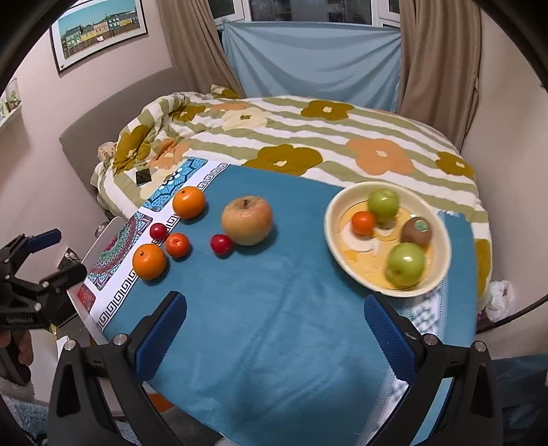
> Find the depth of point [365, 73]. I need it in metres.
Somewhere near 1.020 m.
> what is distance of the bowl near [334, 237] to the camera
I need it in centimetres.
Around 28.3 cm.
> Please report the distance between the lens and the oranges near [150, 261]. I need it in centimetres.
It's 26.9 cm away.
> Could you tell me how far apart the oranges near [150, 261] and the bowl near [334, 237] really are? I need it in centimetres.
The distance is about 26.8 cm.
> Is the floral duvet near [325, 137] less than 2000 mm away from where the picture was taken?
Yes.
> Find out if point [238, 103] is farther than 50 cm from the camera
Yes.
